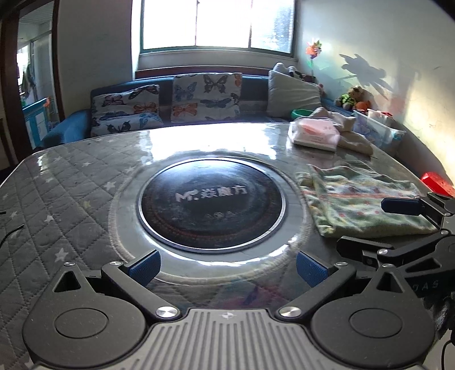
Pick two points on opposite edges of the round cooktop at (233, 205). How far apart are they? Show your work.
Physical size ≈ 23.0 cm
Edge pixels: (139, 207), (285, 204)
Size in the image = √((285 − 139)² + (207 − 204)²) = 146 px
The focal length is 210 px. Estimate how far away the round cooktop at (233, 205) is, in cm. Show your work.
Distance = focal length × physical size ÷ size in the image = 210 × 23.0 ÷ 146 = 33.1 cm
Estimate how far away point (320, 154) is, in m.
0.49
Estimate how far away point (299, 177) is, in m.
0.37
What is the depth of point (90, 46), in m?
1.24
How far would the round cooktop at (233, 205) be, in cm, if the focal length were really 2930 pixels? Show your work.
Distance = focal length × physical size ÷ size in the image = 2930 × 23.0 ÷ 146 = 461.6 cm
